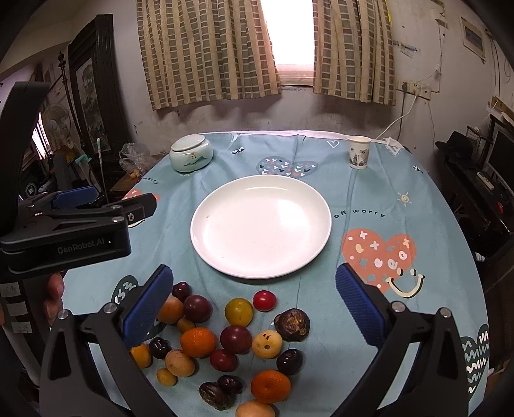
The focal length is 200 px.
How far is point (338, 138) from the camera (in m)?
0.618
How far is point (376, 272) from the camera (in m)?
0.265
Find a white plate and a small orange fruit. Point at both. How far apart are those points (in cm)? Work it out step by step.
White plate: at (259, 226), depth: about 36.8 cm
Small orange fruit: at (199, 341), depth: about 19.2 cm
Offset in the image plane: about 14.8 cm
Depth offset = 36.8 - 19.2 = 17.6 cm
Straight-line distance = sqrt(offset in the image plane^2 + depth offset^2) = sqrt(14.8^2 + 17.6^2) = 23.0 cm
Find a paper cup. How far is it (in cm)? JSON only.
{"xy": [357, 144], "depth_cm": 44.5}
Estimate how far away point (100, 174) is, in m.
1.388
